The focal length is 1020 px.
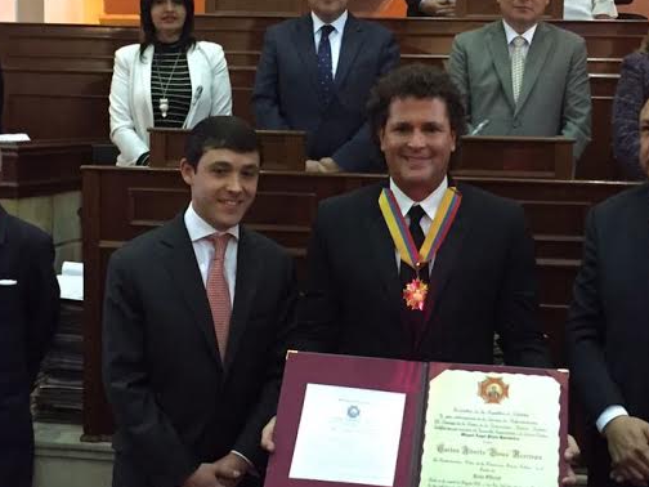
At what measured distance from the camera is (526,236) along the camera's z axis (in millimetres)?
1721

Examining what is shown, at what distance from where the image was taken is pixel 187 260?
5.86 ft

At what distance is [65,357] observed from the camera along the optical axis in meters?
2.75

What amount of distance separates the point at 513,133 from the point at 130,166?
102 cm

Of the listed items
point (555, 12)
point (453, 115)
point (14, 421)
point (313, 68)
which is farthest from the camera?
point (555, 12)

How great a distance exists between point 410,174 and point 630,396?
51cm

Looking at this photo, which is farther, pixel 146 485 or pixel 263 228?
pixel 263 228

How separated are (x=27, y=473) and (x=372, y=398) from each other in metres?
1.20

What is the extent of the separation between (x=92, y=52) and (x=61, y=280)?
176cm

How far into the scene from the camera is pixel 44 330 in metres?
2.40

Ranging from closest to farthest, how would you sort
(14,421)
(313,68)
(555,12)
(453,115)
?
1. (453,115)
2. (14,421)
3. (313,68)
4. (555,12)

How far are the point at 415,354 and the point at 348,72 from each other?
4.51 feet

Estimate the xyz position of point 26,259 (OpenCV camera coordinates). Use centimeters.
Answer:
(-68, 4, 236)

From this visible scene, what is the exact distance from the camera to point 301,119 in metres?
2.90

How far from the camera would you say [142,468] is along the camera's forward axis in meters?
1.77

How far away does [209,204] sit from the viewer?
1769 mm

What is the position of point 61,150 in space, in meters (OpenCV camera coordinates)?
(-0.92, -0.33, 3.59)

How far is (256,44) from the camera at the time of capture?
14.0 feet

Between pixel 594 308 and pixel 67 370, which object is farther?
pixel 67 370

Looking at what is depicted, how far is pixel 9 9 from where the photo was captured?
6.72 metres

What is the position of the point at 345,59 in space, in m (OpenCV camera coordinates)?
(0.06, -0.52, 2.90)

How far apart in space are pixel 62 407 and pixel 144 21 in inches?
48.4

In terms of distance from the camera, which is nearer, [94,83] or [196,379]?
[196,379]
